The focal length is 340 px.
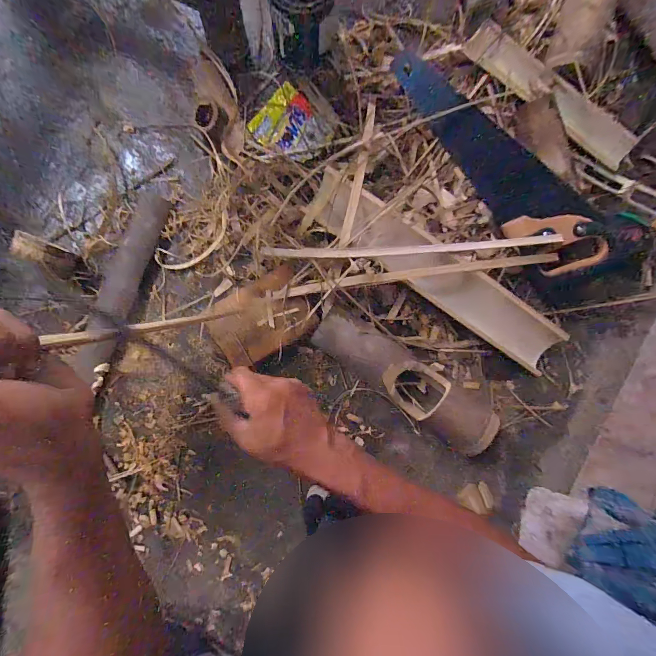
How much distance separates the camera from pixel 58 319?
0.500 meters

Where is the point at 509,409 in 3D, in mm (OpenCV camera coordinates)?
(294, 136, 575)

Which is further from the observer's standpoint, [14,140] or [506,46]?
[506,46]

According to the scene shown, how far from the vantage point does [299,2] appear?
0.549 m

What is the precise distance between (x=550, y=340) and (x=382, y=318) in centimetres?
25.9

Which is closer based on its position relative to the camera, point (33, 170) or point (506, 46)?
point (33, 170)

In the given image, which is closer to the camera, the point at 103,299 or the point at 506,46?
the point at 103,299

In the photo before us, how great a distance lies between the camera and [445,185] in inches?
22.99

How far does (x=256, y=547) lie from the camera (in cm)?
53.2

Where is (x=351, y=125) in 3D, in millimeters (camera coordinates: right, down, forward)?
(35, -325, 584)

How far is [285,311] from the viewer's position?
0.527 meters

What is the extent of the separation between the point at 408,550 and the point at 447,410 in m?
0.224

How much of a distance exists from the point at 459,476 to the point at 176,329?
52.1cm

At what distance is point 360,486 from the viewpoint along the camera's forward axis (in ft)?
1.785

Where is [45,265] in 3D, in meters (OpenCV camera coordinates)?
(-0.431, -0.093, 0.495)

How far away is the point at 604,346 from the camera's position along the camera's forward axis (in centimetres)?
58.4

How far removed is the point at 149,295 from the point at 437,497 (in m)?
0.571

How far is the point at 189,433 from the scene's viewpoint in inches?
21.33

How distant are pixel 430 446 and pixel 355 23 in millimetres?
717

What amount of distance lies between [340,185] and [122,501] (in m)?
0.613

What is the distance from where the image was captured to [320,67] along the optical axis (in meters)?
0.588
